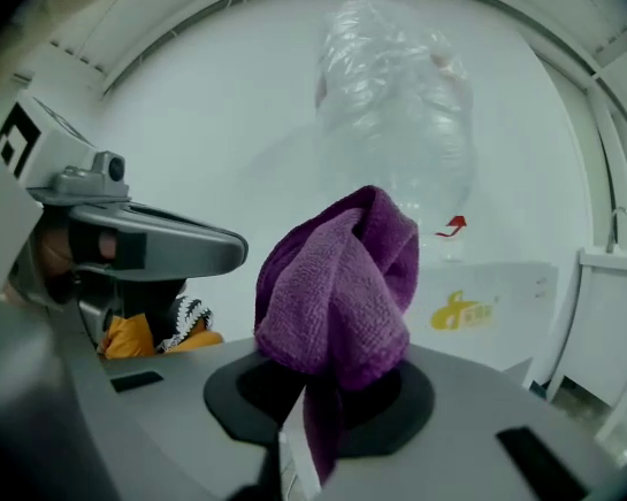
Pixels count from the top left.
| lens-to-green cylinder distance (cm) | no green cylinder visible |
